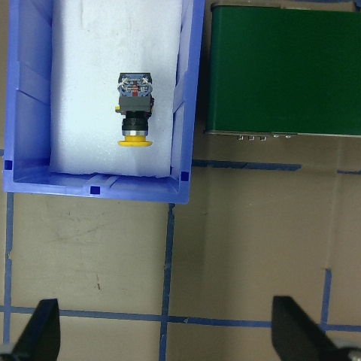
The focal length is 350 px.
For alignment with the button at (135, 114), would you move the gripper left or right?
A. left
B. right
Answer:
A
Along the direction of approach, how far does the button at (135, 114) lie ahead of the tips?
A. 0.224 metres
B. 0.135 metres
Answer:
A
